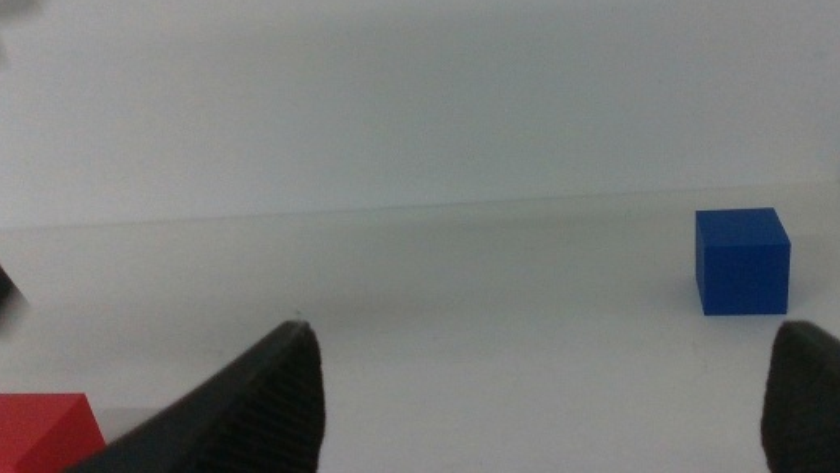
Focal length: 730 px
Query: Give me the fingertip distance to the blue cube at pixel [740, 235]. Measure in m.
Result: 0.361 meters.
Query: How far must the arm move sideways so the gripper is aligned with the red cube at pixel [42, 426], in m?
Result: Left by 0.222 meters.
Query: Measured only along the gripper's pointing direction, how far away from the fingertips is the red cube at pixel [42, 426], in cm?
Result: 17.9 centimeters.
